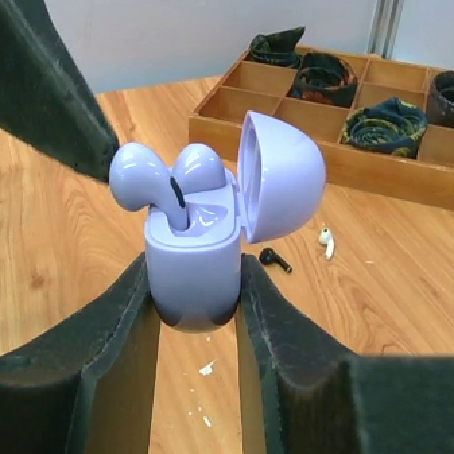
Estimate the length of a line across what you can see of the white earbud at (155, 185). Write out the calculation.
True size ≈ 1.6 cm
Edges: (111, 167), (183, 197)
Apparent size = √((183 − 111)² + (197 − 167)²) = 78 px
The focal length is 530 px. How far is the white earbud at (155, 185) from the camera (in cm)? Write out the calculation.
Distance = focal length × true size ÷ apparent size = 530 × 1.6 ÷ 78 = 10.9 cm
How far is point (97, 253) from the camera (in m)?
0.49
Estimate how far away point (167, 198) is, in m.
0.11
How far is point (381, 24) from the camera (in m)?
0.88
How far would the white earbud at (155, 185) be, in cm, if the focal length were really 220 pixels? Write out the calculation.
Distance = focal length × true size ÷ apparent size = 220 × 1.6 ÷ 78 = 4.5 cm
